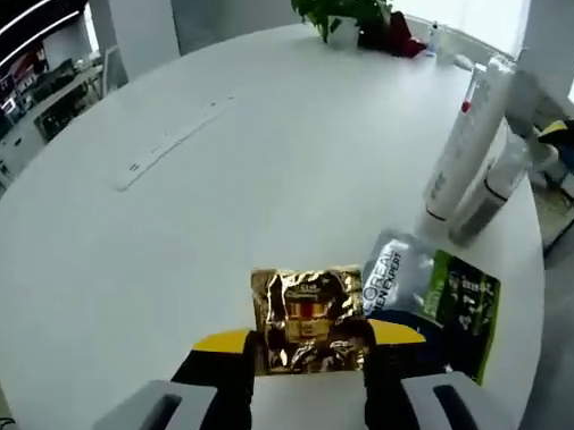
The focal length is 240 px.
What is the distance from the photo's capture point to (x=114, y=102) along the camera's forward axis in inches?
21.33

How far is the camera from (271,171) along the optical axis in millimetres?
291

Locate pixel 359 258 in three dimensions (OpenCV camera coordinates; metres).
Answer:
(0.067, 0.040, 0.214)

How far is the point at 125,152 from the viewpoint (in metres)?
0.349

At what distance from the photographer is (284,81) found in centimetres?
48.2

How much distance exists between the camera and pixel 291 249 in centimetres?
22.4

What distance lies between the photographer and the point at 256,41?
2.724 feet

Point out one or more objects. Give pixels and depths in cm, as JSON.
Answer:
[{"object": "table", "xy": [154, 227], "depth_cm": 24.5}, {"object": "green packet", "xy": [440, 305], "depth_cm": 17.3}, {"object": "gold sachet", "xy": [308, 319], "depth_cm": 11.4}]

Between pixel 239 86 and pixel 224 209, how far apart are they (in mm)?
354

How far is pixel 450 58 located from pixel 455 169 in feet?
3.737

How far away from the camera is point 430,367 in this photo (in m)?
0.058

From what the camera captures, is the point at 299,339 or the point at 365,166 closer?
the point at 299,339

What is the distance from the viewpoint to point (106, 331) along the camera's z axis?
16.8 cm

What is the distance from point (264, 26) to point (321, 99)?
8.318 ft

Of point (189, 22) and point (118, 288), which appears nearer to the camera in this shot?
point (118, 288)

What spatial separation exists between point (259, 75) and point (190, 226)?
1.462 ft

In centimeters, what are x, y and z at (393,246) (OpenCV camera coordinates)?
(10.2, 3.1, 21.5)

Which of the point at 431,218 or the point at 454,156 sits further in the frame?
the point at 431,218
